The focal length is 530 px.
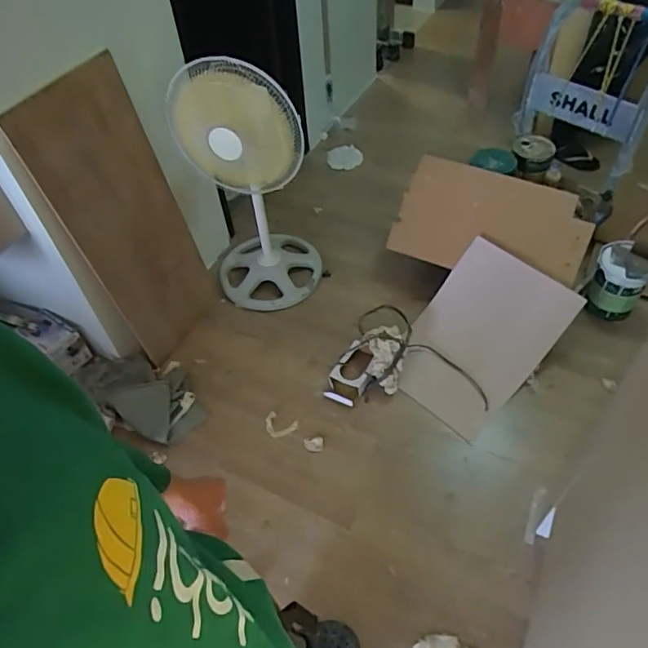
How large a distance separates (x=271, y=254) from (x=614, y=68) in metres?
1.553

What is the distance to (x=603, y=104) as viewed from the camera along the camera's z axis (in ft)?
6.315

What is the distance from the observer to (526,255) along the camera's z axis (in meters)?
1.900

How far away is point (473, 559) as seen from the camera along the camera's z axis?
1.434m

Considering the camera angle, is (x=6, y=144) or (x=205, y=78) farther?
(x=205, y=78)

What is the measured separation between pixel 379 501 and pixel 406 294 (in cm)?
78.7

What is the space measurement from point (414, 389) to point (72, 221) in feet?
3.910

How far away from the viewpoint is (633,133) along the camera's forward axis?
189.3 cm

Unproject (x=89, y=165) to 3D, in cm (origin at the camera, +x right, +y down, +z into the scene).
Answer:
(-64.9, -43.9, 147.1)

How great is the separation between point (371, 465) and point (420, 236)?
88.3 cm

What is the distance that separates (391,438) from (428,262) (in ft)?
2.278

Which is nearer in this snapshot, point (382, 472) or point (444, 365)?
point (382, 472)

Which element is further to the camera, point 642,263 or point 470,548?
point 642,263

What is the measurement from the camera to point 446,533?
1487 millimetres

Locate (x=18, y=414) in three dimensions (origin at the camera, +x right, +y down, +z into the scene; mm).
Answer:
(-151, 45, 263)

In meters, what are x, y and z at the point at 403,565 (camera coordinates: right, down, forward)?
(0.216, 0.658, 1.445)

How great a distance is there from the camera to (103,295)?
1697 millimetres

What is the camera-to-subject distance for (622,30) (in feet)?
6.374

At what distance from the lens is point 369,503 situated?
1.558 m

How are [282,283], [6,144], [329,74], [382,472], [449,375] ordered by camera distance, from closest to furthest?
1. [6,144]
2. [382,472]
3. [449,375]
4. [282,283]
5. [329,74]

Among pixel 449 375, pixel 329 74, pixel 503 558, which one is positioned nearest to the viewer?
pixel 503 558

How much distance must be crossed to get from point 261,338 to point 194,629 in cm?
162.7

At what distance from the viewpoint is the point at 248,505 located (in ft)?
5.157
